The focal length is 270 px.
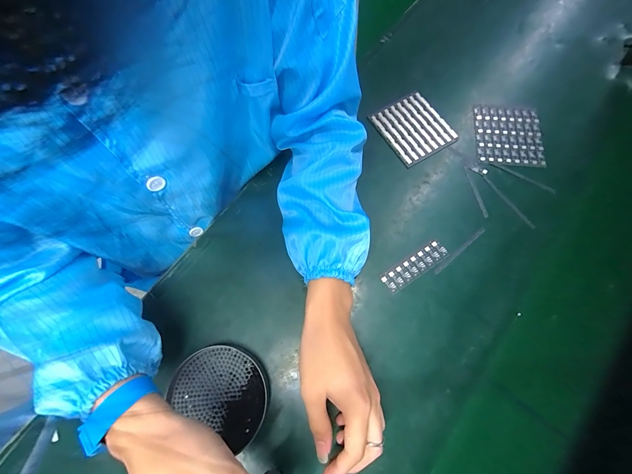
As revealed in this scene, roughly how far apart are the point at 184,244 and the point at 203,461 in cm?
30.0

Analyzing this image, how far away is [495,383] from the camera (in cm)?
31.3

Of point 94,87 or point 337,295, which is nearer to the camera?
point 94,87

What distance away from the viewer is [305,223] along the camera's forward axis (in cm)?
29.5

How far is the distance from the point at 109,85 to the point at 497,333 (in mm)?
473

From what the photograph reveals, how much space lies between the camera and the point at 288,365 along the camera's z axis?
12.84 inches

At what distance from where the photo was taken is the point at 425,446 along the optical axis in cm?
29.4

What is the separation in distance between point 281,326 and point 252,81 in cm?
28.3

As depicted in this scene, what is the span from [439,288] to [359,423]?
19.1cm

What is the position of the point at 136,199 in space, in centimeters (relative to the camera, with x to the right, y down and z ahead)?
(-20.9, -4.3, 31.2)

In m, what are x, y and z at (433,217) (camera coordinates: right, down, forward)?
(0.167, -0.027, 0.381)

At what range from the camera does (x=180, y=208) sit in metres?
0.347

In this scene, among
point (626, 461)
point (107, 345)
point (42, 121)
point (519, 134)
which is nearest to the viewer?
point (42, 121)

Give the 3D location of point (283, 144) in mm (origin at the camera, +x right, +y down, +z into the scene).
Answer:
(-45, -126, 365)

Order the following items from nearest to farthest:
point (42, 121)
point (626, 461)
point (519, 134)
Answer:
1. point (42, 121)
2. point (519, 134)
3. point (626, 461)

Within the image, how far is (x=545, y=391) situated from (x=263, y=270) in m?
0.363

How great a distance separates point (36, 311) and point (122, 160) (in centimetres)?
15.7

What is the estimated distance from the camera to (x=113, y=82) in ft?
0.699

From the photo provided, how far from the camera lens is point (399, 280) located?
350 millimetres

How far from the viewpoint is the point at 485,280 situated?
1.155ft

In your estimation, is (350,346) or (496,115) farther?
(496,115)

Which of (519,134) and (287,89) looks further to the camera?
(519,134)

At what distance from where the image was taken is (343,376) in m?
0.253
